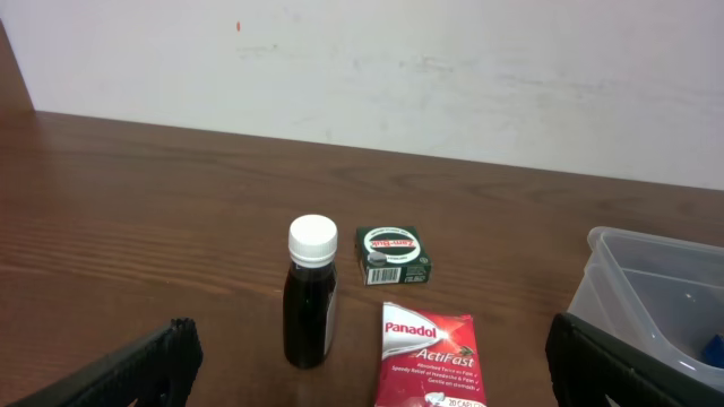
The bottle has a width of 1.3 inches.
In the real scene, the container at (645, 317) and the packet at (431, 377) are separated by 5.4 inches, point to point.
